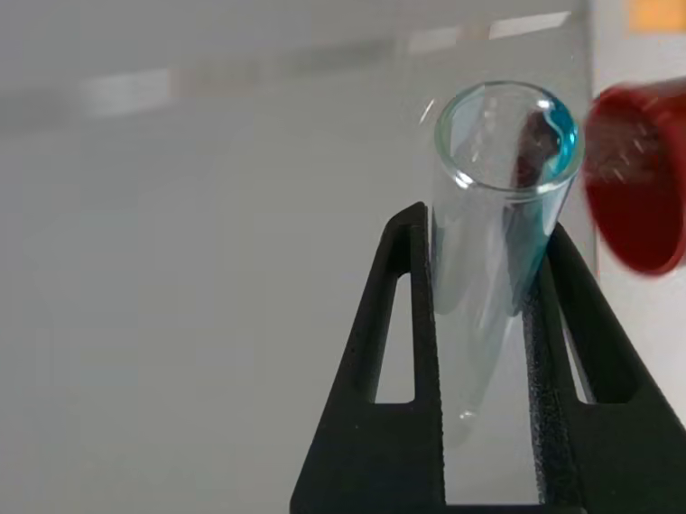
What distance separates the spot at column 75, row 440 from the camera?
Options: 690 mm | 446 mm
446 mm
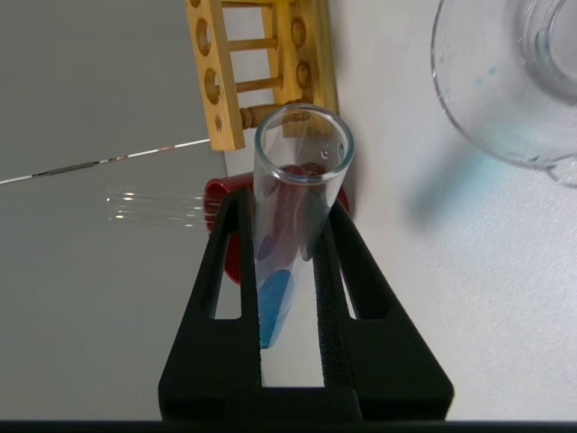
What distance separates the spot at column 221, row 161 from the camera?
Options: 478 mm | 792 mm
478 mm
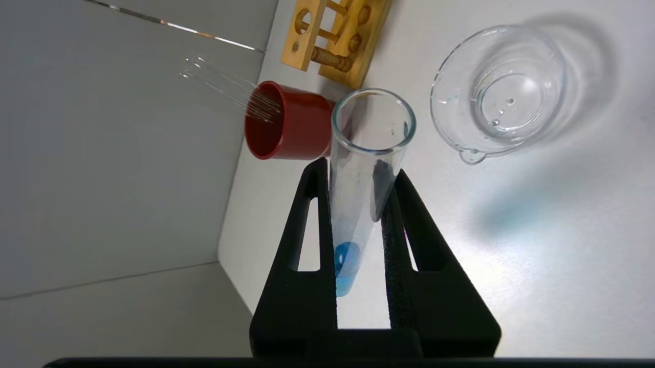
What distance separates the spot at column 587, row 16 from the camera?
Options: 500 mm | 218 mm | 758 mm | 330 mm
218 mm
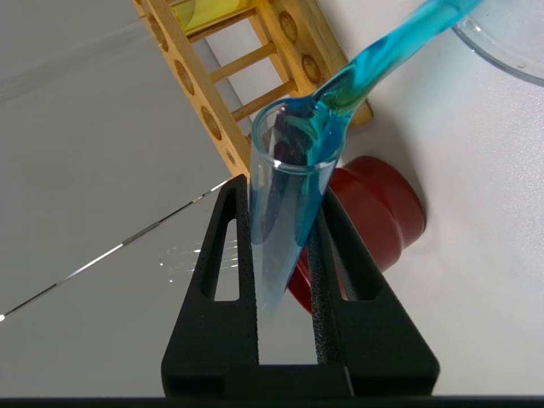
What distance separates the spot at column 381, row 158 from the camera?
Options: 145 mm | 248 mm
248 mm
